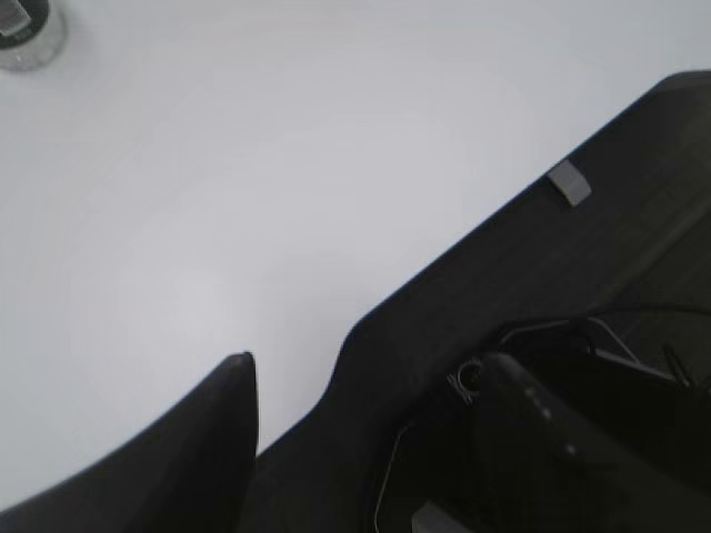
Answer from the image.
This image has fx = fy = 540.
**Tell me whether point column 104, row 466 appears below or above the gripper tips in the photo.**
Below

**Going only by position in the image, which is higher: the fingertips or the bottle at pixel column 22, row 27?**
The bottle at pixel column 22, row 27

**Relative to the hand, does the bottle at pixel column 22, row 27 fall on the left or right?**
Left

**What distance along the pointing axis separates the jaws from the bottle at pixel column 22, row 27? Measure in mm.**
266 millimeters

